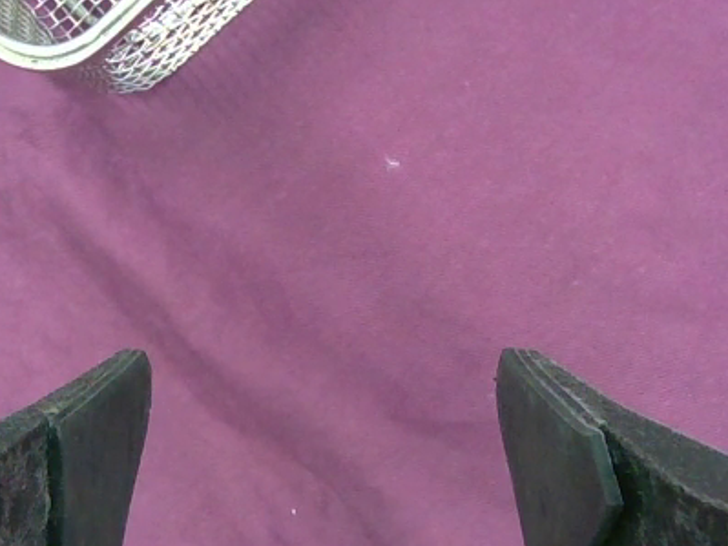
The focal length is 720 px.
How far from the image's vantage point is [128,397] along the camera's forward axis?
0.133m

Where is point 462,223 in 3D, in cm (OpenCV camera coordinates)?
(3.5, -1.7, 25.6)

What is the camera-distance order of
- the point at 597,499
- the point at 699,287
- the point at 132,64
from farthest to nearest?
the point at 699,287 → the point at 132,64 → the point at 597,499

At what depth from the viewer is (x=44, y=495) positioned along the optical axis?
0.315 ft

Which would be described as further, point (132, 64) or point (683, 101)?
point (683, 101)

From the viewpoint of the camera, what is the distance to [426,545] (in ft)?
0.842

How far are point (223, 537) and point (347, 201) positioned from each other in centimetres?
13.0

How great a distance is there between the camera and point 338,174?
25.9 centimetres

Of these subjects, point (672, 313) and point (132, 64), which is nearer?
point (132, 64)

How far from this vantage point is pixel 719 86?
0.250m

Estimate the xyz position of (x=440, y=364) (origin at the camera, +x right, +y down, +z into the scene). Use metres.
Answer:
(0.027, 0.032, 0.256)

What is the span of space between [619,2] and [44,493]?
240mm

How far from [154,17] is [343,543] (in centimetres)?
18.7

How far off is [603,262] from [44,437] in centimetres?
20.3

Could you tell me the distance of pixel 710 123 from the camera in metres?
0.250

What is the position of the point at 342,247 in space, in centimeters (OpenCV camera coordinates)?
(-0.8, -0.9, 25.9)

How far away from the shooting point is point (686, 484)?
0.248 feet

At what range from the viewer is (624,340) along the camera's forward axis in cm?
25.2

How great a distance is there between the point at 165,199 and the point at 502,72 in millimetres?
130

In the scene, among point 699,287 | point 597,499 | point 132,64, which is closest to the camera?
point 597,499

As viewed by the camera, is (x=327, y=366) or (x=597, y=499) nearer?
(x=597, y=499)

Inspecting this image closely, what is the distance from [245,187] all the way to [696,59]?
165mm

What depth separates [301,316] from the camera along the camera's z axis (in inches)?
10.21
